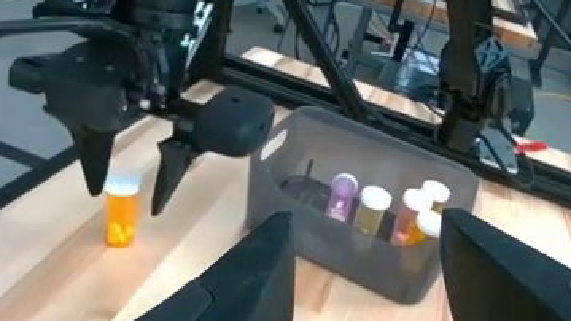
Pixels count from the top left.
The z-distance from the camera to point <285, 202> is four hundred twenty-five millimetres.
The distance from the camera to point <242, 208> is five hundred one millimetres.
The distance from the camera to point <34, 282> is three hundred eighty-four millimetres.
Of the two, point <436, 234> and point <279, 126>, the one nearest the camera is point <436, 234>.
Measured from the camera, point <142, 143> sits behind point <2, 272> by one hundred eighty millimetres.
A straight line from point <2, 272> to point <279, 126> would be two hundred forty-nine millimetres long.
